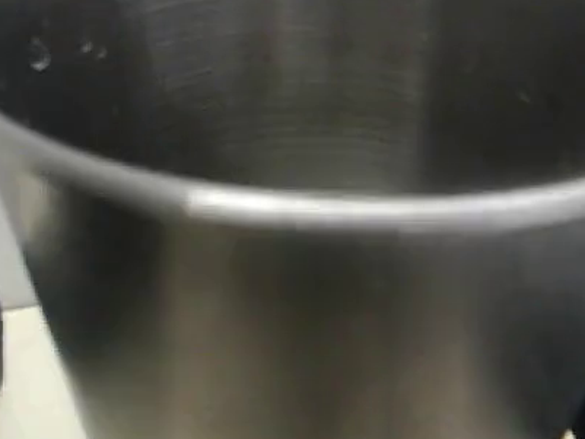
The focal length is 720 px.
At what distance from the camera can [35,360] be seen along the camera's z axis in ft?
0.798

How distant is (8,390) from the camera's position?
233 mm

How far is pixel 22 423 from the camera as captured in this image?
0.731 feet

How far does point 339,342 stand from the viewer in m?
0.062
